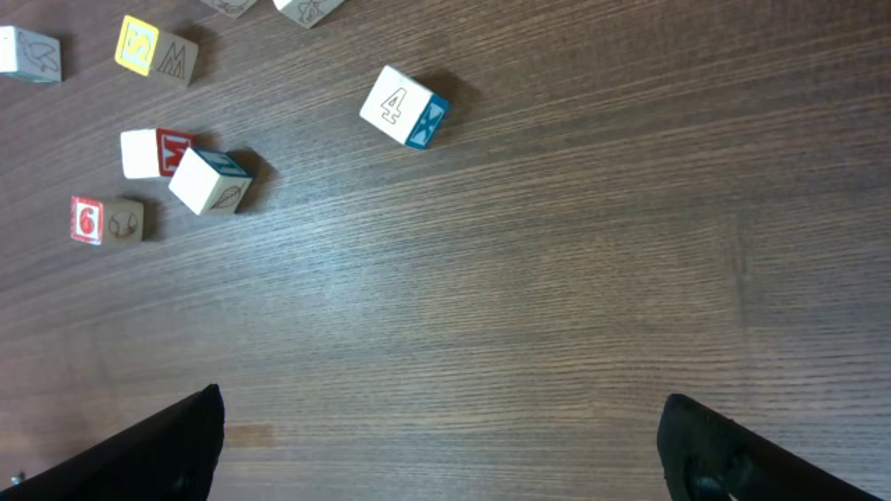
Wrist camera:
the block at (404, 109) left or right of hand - Left
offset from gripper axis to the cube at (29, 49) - Left: 29 cm, up: 7 cm
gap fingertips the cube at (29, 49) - 41 cm
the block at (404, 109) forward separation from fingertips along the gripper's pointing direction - 17 cm
